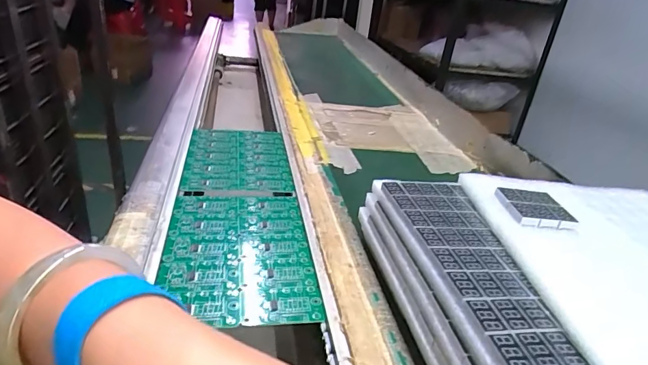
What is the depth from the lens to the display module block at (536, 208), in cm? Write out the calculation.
Edge pixels: (494, 192), (578, 225)
Actual span across the line of sight: about 7.0 cm
Span in pixels = sqrt((578 - 494)^2 + (225 - 192)^2) = 90 px
Focal length: about 420 px
Depth = focal length * actual span / span in pixels = 420 * 7.0 / 90 = 32.7 cm
